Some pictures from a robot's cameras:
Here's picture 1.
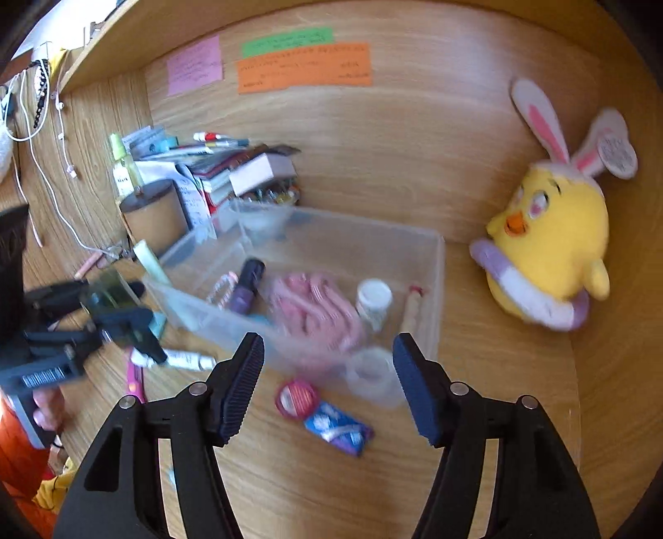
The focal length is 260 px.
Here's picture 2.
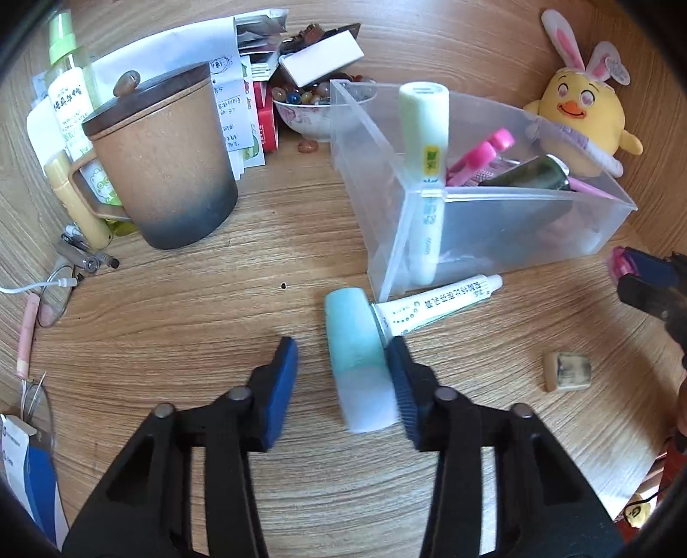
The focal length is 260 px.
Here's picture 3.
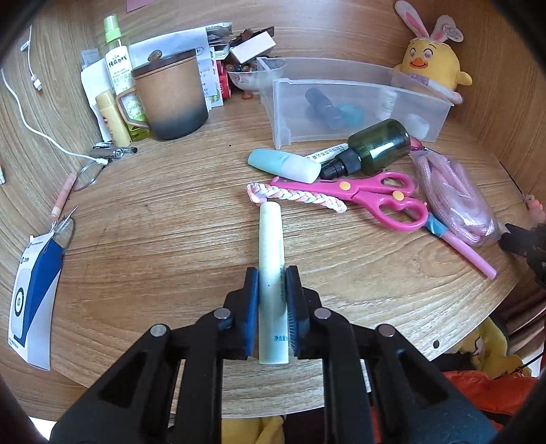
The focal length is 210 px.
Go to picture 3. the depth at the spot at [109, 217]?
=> 171 mm.
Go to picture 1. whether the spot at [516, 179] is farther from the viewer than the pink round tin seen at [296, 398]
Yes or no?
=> Yes.
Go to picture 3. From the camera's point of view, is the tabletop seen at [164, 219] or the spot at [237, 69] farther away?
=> The spot at [237, 69].
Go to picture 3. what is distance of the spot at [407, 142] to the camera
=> 157 mm.
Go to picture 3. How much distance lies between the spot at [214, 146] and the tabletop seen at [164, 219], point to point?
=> 109 mm.
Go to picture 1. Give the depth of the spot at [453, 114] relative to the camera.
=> 243 mm.
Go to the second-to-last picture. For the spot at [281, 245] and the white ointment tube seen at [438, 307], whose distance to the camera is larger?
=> The spot at [281, 245].
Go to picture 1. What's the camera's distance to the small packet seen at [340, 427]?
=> 171 mm.
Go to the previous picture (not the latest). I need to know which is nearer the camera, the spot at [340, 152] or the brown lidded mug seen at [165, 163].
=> The brown lidded mug seen at [165, 163].
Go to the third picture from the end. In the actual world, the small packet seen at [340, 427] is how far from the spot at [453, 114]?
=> 355 mm.
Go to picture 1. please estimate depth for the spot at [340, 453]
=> 161 mm.
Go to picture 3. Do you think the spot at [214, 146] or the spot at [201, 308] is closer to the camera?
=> The spot at [201, 308].
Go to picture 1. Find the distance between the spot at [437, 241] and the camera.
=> 236 mm.
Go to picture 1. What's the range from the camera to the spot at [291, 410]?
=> 180 mm.
